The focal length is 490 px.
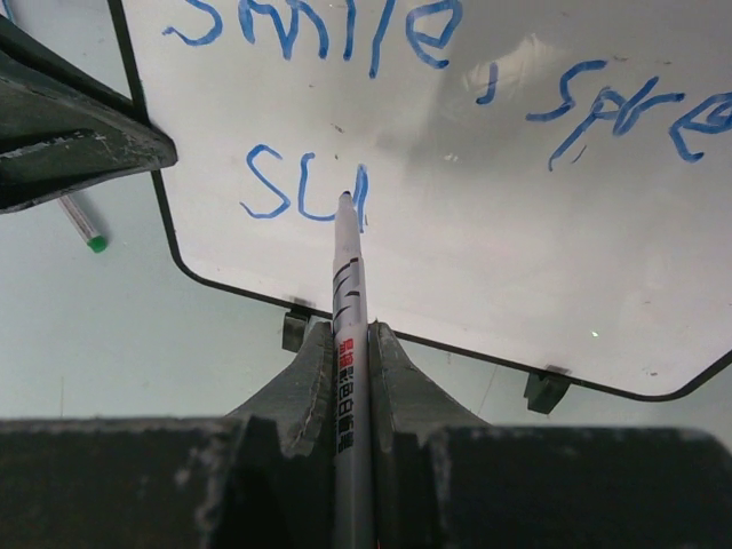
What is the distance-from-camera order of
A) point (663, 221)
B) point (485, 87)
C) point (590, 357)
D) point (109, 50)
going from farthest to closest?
point (109, 50) > point (590, 357) > point (663, 221) > point (485, 87)

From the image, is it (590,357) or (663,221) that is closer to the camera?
(663,221)

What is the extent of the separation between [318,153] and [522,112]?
0.083m

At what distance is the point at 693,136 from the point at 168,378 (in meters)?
0.307

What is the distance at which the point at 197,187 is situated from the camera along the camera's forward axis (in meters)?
0.242

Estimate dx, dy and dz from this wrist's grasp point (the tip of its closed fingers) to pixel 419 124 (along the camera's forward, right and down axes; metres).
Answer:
(0.039, 0.024, -0.075)

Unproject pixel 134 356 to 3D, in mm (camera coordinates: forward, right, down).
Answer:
(320, -153, 54)

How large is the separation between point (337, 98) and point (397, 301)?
11.7 cm

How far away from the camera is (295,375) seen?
0.318 feet

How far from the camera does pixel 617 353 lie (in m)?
0.256

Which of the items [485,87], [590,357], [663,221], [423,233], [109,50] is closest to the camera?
[485,87]

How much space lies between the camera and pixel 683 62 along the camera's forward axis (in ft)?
0.499

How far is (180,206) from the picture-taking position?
0.256m

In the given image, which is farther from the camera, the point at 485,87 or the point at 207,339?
the point at 207,339

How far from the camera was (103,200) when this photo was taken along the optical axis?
31.9cm

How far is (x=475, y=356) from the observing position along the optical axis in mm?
285

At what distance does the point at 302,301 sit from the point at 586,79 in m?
0.186

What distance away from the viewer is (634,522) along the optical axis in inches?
1.21

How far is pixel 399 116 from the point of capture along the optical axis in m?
0.188

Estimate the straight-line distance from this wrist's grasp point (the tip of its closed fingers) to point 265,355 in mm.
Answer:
180

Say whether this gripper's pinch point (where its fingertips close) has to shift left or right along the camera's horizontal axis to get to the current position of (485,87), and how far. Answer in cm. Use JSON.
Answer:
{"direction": "right", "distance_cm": 4.5}

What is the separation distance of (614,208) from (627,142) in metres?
0.030

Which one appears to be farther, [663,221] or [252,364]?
[252,364]

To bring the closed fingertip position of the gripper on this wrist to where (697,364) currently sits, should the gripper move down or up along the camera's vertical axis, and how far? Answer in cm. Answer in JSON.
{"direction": "down", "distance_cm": 2.7}

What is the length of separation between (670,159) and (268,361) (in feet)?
0.793

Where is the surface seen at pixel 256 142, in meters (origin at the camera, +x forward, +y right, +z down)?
(0.213, -0.048, -0.057)

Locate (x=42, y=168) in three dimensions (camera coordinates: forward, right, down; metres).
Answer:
(0.206, -0.139, -0.045)
